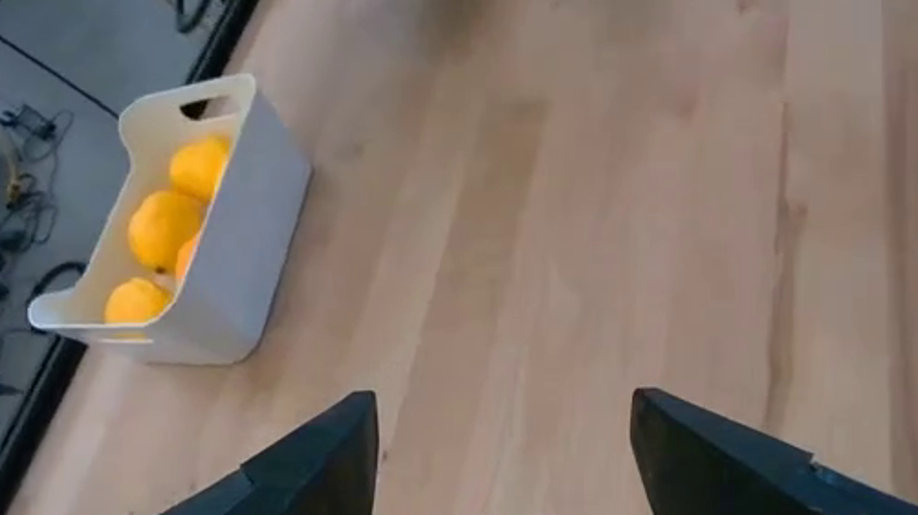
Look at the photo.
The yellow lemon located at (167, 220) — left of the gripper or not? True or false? true
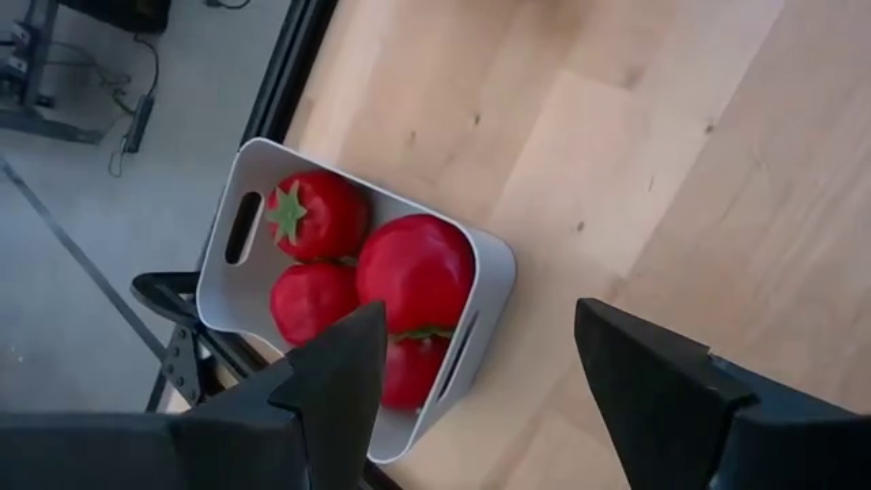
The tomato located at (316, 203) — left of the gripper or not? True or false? true
